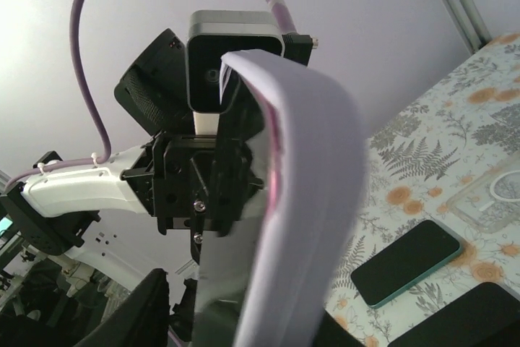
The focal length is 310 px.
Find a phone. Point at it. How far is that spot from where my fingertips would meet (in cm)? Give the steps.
Where the fingertips would meet: pixel (222, 286), depth ~ 9.5 cm
Phone: pixel (425, 247), depth ~ 42.9 cm
Ahead = object depth - fingertip depth = 42.9 - 9.5 = 33.4 cm
Right of the fingertips ~ 29.1 cm
Down from the fingertips ~ 6.5 cm
Straight-line distance = sqrt(ahead**2 + right**2 + down**2) = sqrt(33.4**2 + 29.1**2 + 6.5**2) = 44.8 cm
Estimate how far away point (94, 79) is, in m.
0.680
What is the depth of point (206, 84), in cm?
15.5
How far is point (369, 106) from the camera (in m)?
0.733
